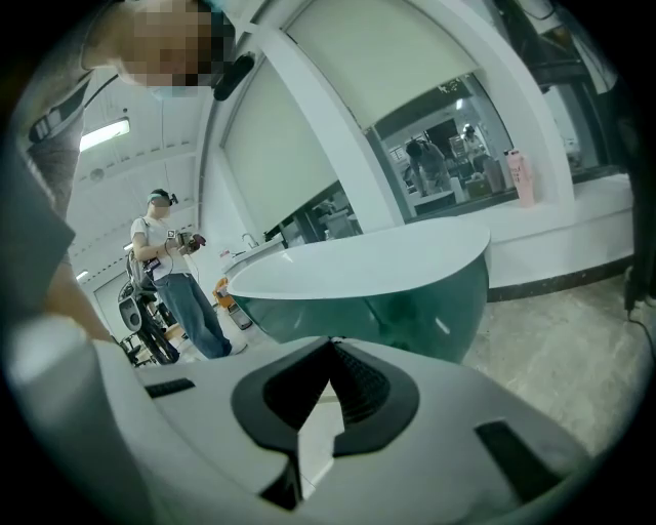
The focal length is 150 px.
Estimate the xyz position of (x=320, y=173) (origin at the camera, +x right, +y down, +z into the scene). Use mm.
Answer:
(-68, -650, 1079)

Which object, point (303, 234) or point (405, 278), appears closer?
point (405, 278)

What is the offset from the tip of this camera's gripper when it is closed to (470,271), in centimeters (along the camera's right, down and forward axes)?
(27.6, -3.2, 12.7)

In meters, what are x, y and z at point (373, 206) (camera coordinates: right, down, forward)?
(0.242, -0.292, 0.806)

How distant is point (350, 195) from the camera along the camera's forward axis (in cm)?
86.3

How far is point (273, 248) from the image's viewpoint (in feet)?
4.509

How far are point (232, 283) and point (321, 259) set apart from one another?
600mm

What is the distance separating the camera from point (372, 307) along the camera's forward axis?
30.8 centimetres

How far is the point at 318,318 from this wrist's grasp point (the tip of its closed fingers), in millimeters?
333

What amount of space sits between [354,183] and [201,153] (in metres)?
2.675

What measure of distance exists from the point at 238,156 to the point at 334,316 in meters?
2.269

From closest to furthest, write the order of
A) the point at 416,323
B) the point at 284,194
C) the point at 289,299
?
the point at 416,323 → the point at 289,299 → the point at 284,194

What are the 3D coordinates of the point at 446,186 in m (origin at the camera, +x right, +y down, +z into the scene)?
(0.759, -0.480, 0.809)

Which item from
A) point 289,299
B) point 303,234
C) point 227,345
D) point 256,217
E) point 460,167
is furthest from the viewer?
point 256,217

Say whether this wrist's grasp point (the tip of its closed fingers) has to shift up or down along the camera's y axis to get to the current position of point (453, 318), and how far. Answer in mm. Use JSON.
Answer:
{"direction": "down", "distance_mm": 76}

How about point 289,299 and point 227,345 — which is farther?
point 227,345

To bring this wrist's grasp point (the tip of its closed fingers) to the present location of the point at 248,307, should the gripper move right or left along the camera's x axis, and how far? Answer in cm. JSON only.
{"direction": "left", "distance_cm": 35.4}

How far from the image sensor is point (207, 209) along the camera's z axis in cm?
286.2

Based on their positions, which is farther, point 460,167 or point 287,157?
point 287,157

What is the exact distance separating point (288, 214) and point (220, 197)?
1.511 m

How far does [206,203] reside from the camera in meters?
2.736

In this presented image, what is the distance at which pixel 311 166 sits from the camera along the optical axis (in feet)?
3.599

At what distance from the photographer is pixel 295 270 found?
3.810 feet

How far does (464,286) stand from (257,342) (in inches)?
64.70

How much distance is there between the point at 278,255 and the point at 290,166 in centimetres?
78.6

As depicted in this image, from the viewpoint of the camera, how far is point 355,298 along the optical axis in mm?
316

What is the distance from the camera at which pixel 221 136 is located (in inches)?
63.42
